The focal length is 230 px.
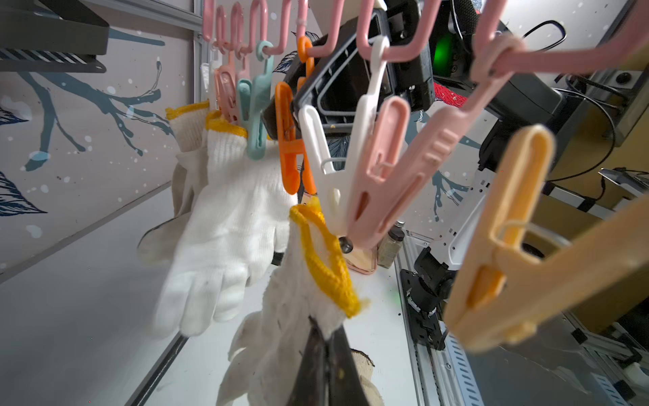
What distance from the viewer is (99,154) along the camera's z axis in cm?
52.0

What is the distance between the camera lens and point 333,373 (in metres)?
0.068

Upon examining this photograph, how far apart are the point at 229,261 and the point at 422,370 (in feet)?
1.433

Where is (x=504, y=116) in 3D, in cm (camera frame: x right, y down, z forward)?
(23.9, -10.0, 29.9)

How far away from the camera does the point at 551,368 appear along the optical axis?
1.703 ft

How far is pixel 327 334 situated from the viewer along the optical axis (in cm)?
8.2

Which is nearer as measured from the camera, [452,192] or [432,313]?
[432,313]

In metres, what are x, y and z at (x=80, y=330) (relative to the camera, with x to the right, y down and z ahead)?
(-0.365, 0.186, 0.341)

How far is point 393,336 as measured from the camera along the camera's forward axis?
18.85 inches

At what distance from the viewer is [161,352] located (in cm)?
34.7

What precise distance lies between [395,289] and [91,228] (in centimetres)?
72.2

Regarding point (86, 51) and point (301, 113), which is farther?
point (86, 51)

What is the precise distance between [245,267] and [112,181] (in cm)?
56.9

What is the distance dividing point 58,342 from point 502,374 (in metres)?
0.777

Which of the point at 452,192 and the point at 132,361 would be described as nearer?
the point at 132,361

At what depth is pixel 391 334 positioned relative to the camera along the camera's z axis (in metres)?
0.481

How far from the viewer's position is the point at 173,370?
333 millimetres
